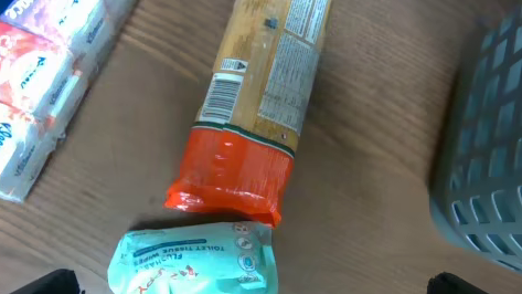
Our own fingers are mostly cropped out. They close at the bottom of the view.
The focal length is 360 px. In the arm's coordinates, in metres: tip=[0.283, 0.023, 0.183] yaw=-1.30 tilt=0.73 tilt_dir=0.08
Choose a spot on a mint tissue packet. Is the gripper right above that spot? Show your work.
Mint tissue packet: pixel (195, 276)
Going straight down, the gripper lands at: (212, 272)
Gap right in the image ≈ -0.010 m
Gap up in the image ≈ -0.003 m
Image right, in the arm's axes = (cos(yaw), sin(yaw)) = (cos(-1.30), sin(-1.30)) = (0.267, -0.964)
Image up, in the arm's axes = (-sin(yaw), cos(yaw)) = (0.964, 0.267)
Move = gap right × image right + gap up × image up = -0.010 × (0.267, -0.964) + (-0.003) × (0.964, 0.267) = (-0.006, 0.009) m
New position = tip + move = (0.283, 0.023) + (-0.006, 0.009) = (0.277, 0.032) m
Length of the move = √((-0.006)² + 0.009²) = 0.011 m
Lined up (within 0.02 m)? 0.011 < 0.02, so yes
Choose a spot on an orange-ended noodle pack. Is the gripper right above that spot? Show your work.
Orange-ended noodle pack: pixel (267, 75)
Going straight down, the gripper lands at: (212, 272)
Gap right in the image ≈ 0.040 m
Gap up in the image ≈ 0.154 m
Image right, in the arm's axes = (cos(yaw), sin(yaw)) = (cos(-1.30), sin(-1.30)) = (0.267, -0.964)
Image up, in the arm's axes = (-sin(yaw), cos(yaw)) = (0.964, 0.267)
Move = gap right × image right + gap up × image up = 0.040 × (0.267, -0.964) + 0.154 × (0.964, 0.267) = (0.159, 0.003) m
New position = tip + move = (0.283, 0.023) + (0.159, 0.003) = (0.442, 0.026) m
Length of the move = √(0.159² + 0.003²) = 0.159 m
Lined up (within 0.02 m)? 0.159 ≥ 0.02, so no
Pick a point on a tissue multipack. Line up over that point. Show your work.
Tissue multipack: pixel (8, 75)
Going straight down, the gripper lands at: (212, 272)
Gap right in the image ≈ -0.142 m
Gap up in the image ≈ 0.124 m
Image right, in the arm's axes = (cos(yaw), sin(yaw)) = (cos(-1.30), sin(-1.30)) = (0.267, -0.964)
Image up, in the arm's axes = (-sin(yaw), cos(yaw)) = (0.964, 0.267)
Move = gap right × image right + gap up × image up = -0.142 × (0.267, -0.964) + 0.124 × (0.964, 0.267) = (0.082, 0.170) m
New position = tip + move = (0.283, 0.023) + (0.082, 0.170) = (0.365, 0.193) m
Length of the move = √(0.082² + 0.170²) = 0.189 m
Lined up before the move (within 0.02 m)? 0.189 ≥ 0.02, so no
